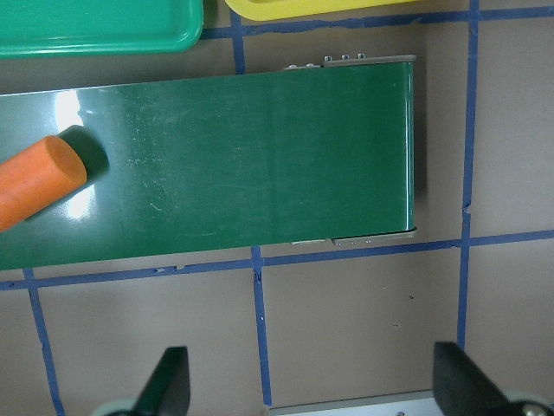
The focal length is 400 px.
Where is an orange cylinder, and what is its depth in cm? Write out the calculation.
Position in the image: (47, 171)
Endpoints: (16, 155), (46, 205)
Apparent size = sqrt((46 - 16)**2 + (205 - 155)**2) = 58 px
Real size ~ 4.6 cm
Distance = focal length * real size / apparent size = 400 * 4.6 / 58 = 31.7 cm
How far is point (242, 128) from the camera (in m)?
0.345
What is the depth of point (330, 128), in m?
0.349
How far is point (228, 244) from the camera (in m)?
0.365
